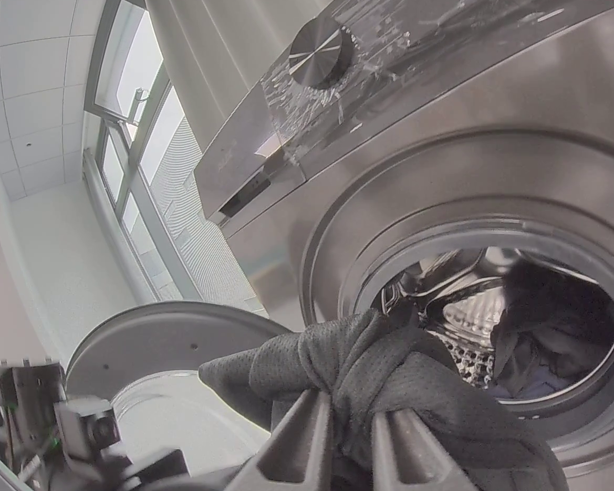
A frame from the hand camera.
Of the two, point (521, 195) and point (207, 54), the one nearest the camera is point (521, 195).
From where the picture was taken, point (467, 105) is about 149 mm away.
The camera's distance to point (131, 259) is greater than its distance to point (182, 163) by 1191 mm.
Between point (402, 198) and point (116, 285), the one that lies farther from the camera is point (116, 285).
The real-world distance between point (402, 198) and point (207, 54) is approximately 1193 mm.
